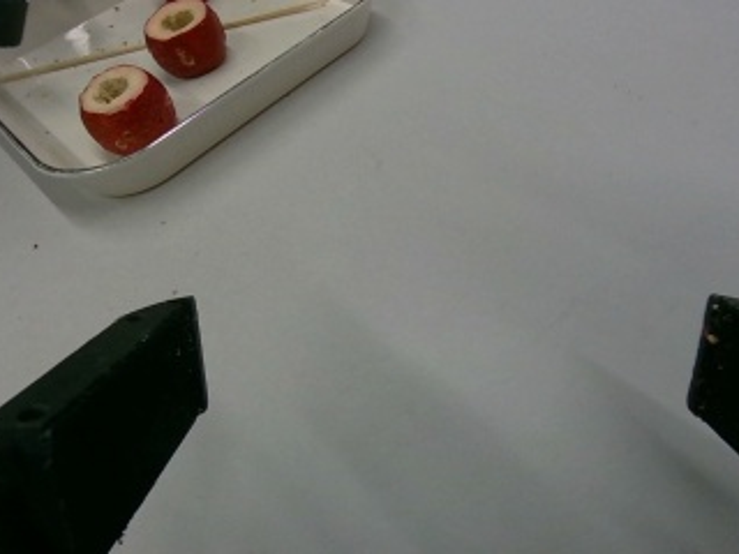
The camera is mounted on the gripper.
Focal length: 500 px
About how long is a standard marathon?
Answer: About 42 kilometres
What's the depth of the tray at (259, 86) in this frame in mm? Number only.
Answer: 179
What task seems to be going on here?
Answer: The gripper seems to be used for preparing food, perhaps putting hollowed-out fruit on a stick.
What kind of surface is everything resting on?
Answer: A plain white or pale grey surface
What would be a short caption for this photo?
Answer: Robot gripper near a tray of cored red fruit
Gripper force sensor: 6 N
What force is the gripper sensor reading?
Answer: 6 N
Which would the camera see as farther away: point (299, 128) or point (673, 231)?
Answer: point (299, 128)
